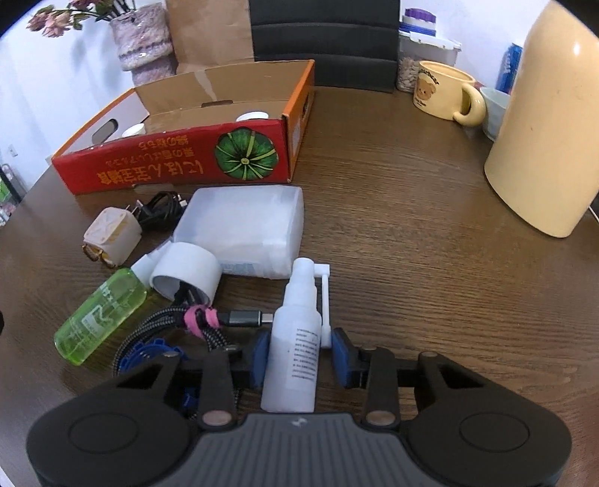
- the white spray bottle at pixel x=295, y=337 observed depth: 5.2 in
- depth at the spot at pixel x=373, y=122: 13.0 in
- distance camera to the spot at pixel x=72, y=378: 6.1 in
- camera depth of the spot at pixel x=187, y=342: 6.9 in
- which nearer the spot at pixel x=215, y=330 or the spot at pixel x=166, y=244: the spot at pixel x=215, y=330
